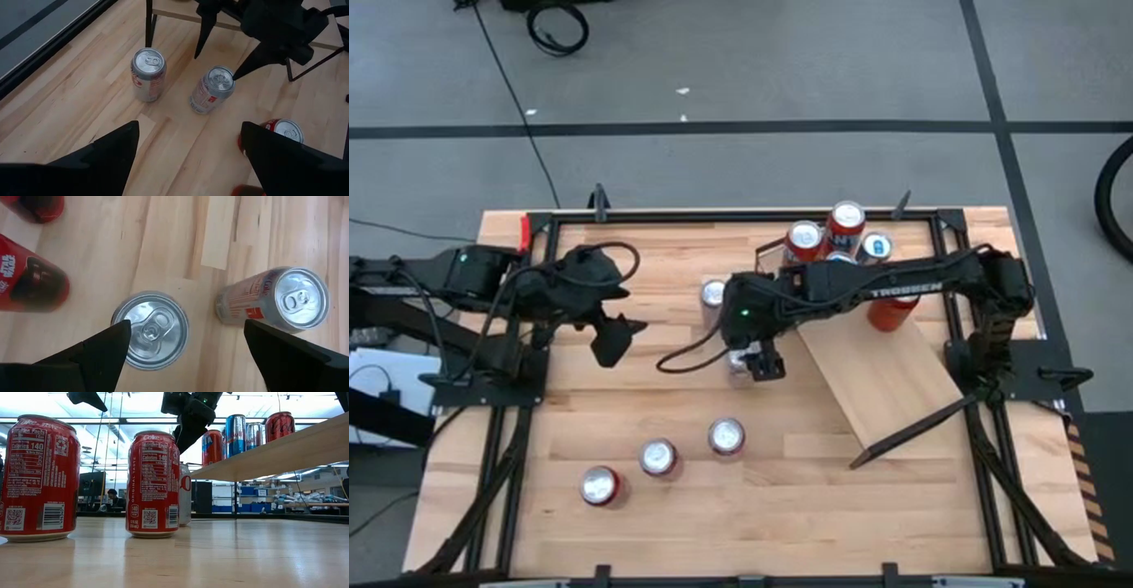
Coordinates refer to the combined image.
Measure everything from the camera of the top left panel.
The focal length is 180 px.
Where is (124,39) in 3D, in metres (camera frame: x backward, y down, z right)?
(-0.461, -0.156, -0.135)

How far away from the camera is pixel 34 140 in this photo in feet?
1.127

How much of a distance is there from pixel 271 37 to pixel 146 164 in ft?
1.010

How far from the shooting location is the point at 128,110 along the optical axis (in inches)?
15.52

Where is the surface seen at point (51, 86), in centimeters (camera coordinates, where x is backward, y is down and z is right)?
(-38.8, -2.8, -27.5)

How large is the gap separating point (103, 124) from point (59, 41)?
9.07 inches

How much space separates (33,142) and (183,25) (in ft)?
1.492

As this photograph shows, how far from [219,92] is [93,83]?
11.17 inches

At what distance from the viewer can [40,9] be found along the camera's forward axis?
1486 millimetres

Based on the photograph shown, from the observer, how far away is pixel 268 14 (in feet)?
0.537

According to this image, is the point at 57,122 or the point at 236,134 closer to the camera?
the point at 57,122

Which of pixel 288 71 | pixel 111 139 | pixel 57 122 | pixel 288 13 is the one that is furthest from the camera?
pixel 288 71

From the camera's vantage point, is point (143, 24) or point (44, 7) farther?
point (44, 7)

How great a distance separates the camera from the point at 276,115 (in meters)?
0.447

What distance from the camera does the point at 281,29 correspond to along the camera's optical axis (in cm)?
16.9

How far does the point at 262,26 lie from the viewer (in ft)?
0.571

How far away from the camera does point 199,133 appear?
39.9cm
